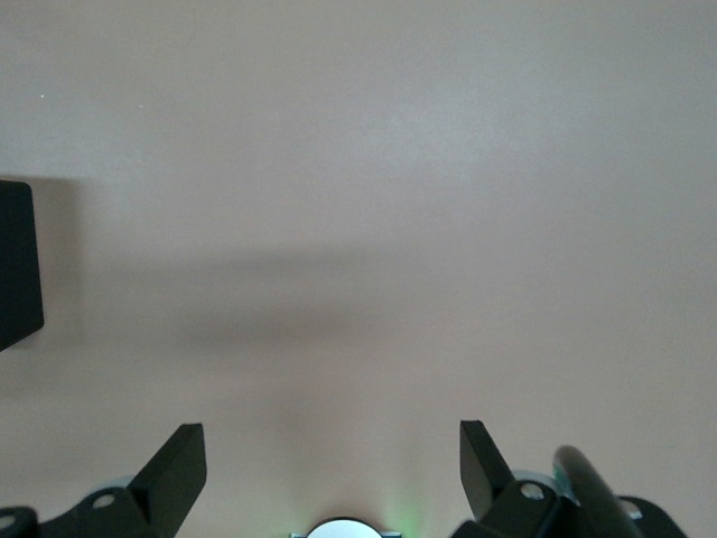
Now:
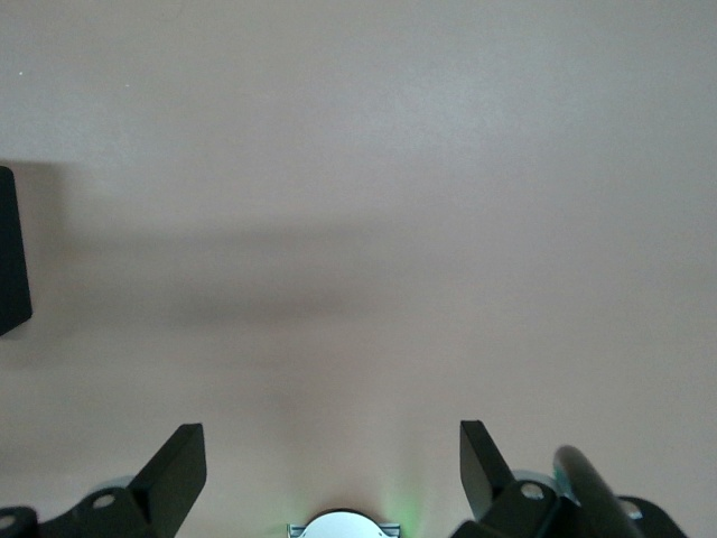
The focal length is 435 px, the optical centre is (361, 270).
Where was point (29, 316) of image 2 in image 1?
[41, 326]
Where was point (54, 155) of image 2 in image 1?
[70, 171]
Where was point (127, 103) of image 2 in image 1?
[140, 123]
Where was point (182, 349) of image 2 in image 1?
[187, 357]
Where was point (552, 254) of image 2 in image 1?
[544, 262]
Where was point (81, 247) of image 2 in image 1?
[92, 258]
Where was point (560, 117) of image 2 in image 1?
[547, 132]
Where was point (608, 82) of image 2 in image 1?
[591, 99]
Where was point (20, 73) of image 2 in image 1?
[42, 96]
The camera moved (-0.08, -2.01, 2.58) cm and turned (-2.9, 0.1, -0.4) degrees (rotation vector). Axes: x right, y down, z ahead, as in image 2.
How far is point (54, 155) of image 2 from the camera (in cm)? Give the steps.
In image 1: (70, 171)
Lens distortion: small
With the camera's turn undone = (70, 171) rotated by (2.9, -0.1, 0.4) degrees = (66, 145)
Shift in x = 66 - 54 = 12 px
Pixels from centre = 66 - 361 = -295 px
Depth = (focal length × move right - pixels from centre × move ahead) / shift = (435 × (-0.08) - (-295) × 2.58) / 12 = (-34.8 - (-761.1)) / 12 = 726.3 / 12 = 60.5 cm
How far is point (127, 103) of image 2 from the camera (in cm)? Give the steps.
In image 1: (140, 123)
Lens distortion: small
With the camera's turn undone = (140, 123) rotated by (2.9, -0.1, 0.4) degrees = (136, 96)
Shift in x = 136 - 127 = 9 px, too small to triangulate
Depth ≈ 57.2 cm
